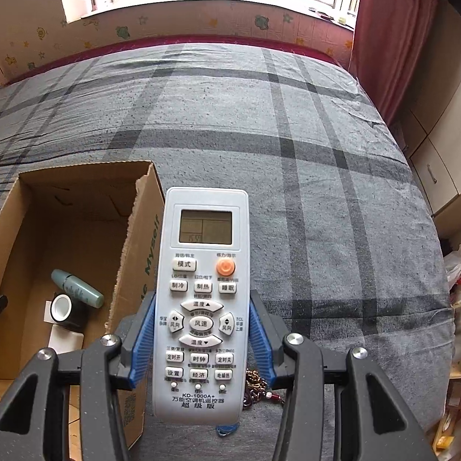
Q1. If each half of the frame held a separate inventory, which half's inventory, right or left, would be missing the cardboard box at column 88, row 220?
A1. Right.

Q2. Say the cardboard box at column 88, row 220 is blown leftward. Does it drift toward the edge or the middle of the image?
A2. The edge.

